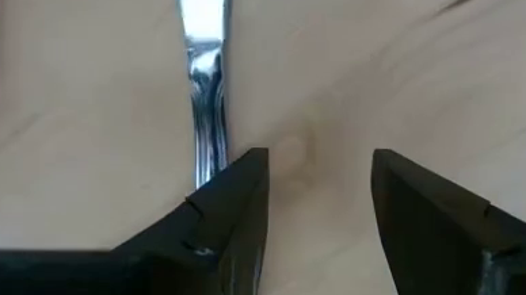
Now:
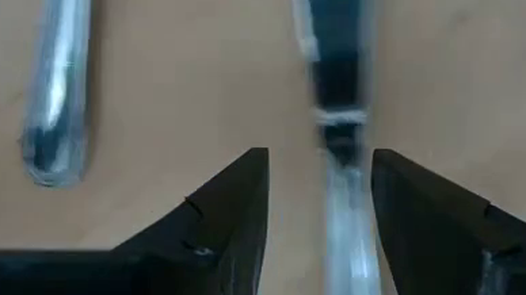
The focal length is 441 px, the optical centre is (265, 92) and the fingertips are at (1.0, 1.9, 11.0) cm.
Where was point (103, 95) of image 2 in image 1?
[0, 37]
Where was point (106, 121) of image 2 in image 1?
[3, 61]
